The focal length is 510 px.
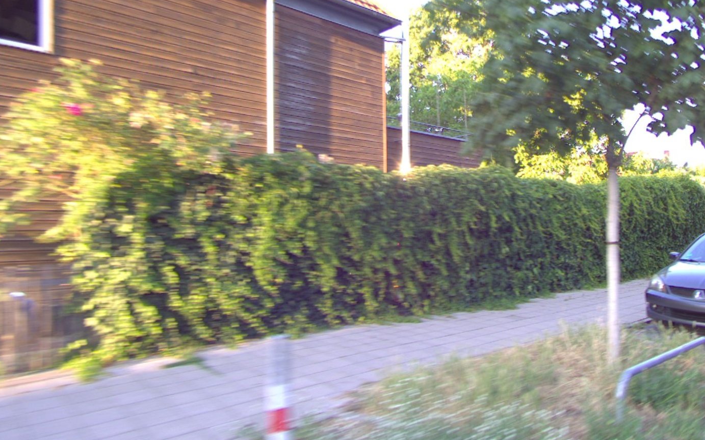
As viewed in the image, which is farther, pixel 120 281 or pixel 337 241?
pixel 337 241

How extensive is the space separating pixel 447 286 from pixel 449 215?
114 centimetres

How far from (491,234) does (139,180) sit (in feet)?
18.8

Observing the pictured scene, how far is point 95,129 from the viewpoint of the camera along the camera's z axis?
5779mm

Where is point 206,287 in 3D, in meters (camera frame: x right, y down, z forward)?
(-1.66, 0.75, 6.00)

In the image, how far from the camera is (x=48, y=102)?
5501mm

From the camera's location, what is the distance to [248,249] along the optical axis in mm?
6310

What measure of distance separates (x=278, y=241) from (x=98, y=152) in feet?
7.20

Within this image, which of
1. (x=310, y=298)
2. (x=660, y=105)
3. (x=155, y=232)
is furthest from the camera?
(x=310, y=298)

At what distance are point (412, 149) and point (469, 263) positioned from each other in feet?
14.8

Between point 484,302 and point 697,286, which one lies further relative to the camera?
point 484,302

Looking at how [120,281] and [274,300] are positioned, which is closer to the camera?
[120,281]

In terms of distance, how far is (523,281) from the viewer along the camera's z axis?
31.6ft

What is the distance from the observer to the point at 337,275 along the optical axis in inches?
286

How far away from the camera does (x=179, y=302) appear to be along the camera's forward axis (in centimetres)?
586

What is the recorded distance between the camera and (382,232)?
287 inches

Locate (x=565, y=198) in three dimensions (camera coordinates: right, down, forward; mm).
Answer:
(4458, -423, 10248)

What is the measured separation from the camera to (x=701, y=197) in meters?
14.9

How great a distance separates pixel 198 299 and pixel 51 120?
7.65 feet

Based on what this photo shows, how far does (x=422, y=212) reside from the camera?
7.90m

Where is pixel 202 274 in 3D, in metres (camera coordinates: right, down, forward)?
(-1.72, 0.61, 6.05)

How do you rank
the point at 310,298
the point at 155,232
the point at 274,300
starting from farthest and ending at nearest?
the point at 310,298 > the point at 274,300 > the point at 155,232

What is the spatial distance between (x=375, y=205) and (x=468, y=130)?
8.49 feet
